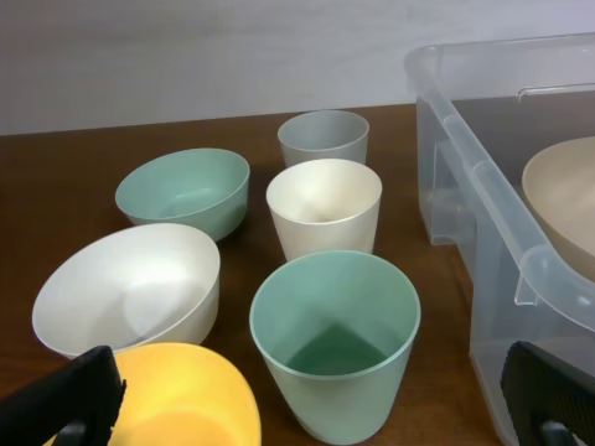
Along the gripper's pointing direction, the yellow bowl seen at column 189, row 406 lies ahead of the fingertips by 9.1 cm.
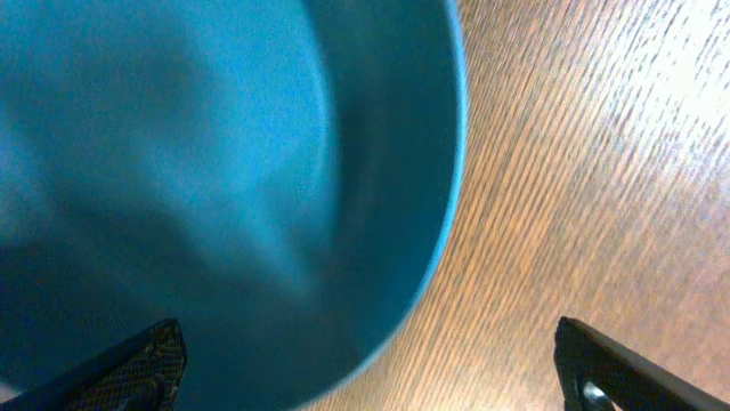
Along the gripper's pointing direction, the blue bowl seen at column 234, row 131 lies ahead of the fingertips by 6.2 cm.
